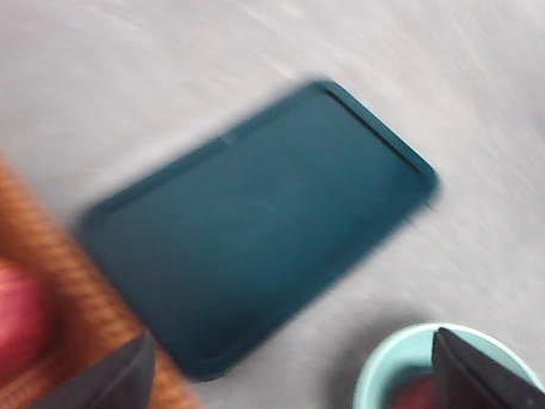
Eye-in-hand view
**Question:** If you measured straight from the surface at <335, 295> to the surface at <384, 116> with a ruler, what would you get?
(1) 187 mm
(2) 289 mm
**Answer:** (1) 187 mm

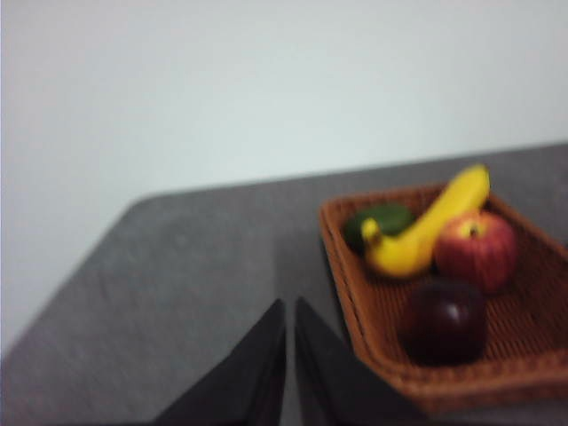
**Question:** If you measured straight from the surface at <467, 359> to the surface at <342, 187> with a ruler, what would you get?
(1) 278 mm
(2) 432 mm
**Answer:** (2) 432 mm

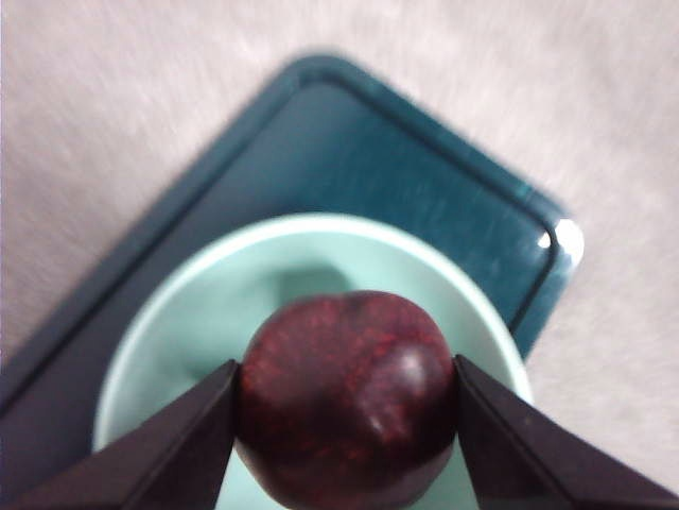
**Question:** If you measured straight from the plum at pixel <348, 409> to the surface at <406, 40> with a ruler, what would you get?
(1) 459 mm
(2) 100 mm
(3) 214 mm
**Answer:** (3) 214 mm

